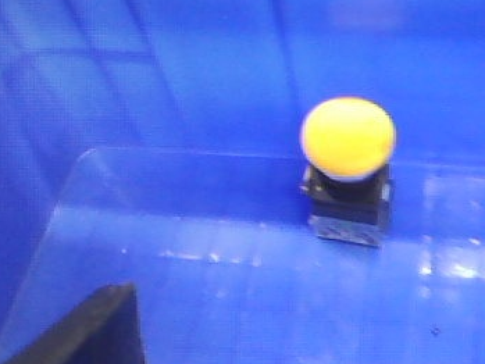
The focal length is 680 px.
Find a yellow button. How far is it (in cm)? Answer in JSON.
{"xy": [346, 131], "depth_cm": 28.4}
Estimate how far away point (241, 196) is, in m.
0.361
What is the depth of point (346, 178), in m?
0.283
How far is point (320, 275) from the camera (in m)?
0.333
